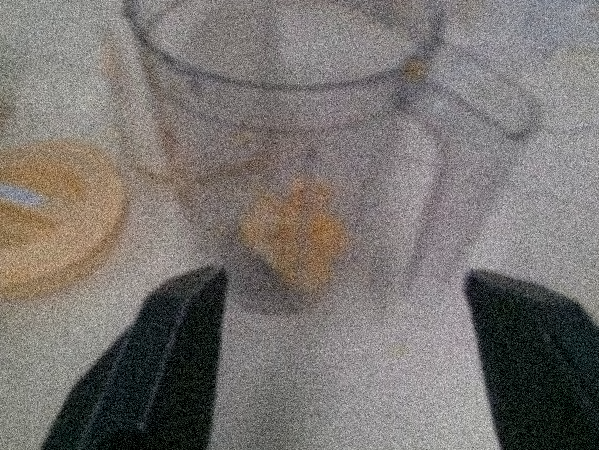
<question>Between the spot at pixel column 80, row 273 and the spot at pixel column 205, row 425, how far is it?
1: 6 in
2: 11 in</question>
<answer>2: 11 in</answer>
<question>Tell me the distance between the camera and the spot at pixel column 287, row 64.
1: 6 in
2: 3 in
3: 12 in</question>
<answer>3: 12 in</answer>
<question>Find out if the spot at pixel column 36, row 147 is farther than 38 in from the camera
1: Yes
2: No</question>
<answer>2: No</answer>
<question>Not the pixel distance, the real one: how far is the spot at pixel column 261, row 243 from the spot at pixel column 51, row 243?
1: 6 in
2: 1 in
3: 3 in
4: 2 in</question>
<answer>1: 6 in</answer>
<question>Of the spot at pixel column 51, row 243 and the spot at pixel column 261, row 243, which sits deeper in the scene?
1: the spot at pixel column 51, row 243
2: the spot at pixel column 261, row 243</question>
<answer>1: the spot at pixel column 51, row 243</answer>
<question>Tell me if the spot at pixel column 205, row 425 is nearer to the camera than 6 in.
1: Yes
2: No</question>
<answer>1: Yes</answer>
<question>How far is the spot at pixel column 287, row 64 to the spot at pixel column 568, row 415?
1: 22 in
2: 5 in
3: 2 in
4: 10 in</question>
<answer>4: 10 in</answer>
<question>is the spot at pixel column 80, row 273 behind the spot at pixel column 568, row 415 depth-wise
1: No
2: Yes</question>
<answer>2: Yes</answer>
